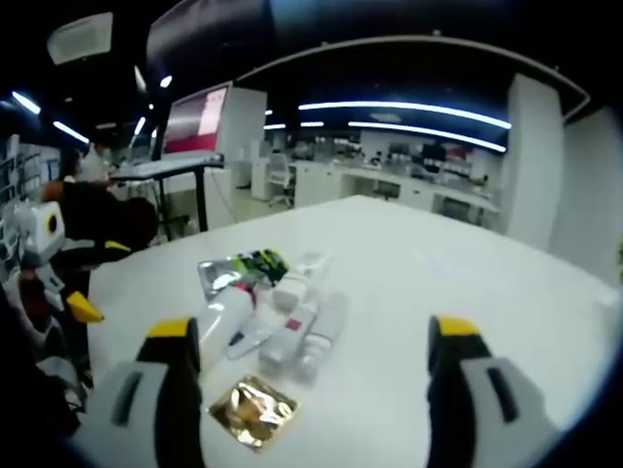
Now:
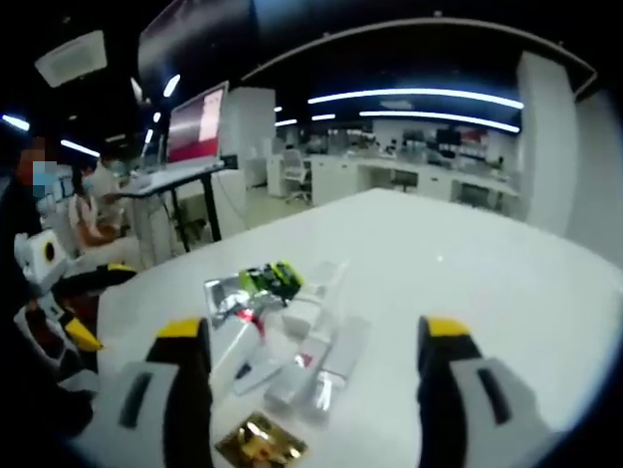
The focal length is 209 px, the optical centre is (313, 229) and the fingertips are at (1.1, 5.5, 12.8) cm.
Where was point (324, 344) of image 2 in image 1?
[312, 313]
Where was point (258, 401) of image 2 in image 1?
[250, 365]
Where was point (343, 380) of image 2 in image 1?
[329, 342]
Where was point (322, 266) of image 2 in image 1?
[308, 254]
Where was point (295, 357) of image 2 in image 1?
[284, 325]
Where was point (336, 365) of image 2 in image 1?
[323, 330]
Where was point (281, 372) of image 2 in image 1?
[271, 340]
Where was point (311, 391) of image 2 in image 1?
[300, 352]
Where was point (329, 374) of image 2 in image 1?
[316, 337]
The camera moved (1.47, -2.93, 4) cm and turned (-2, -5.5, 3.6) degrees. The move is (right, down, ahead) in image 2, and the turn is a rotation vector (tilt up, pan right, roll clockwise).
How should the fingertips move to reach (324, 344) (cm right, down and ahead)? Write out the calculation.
Same point in image 1: (312, 313)
Lens distortion: too large to triangulate
Estimated depth ≈ 19.0 cm
Right of the camera ≈ 1.2 cm
Down from the camera ≈ 11.7 cm
Offset = (right, down, depth) - fingertips = (1.2, 11.7, 19.0) - (1.1, 5.5, 12.8) = (0.1, 6.2, 6.2) cm
If I closed now, would that point be between the fingertips? no
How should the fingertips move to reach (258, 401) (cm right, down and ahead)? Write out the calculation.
Same point in image 1: (250, 365)
Lens distortion: too large to triangulate
Estimated depth ≈ 14.7 cm
Right of the camera ≈ -5.4 cm
Down from the camera ≈ 16.9 cm
Offset = (right, down, depth) - fingertips = (-5.4, 16.9, 14.7) - (1.1, 5.5, 12.8) = (-6.5, 11.4, 1.9) cm
If I closed now, would that point be between the fingertips? no
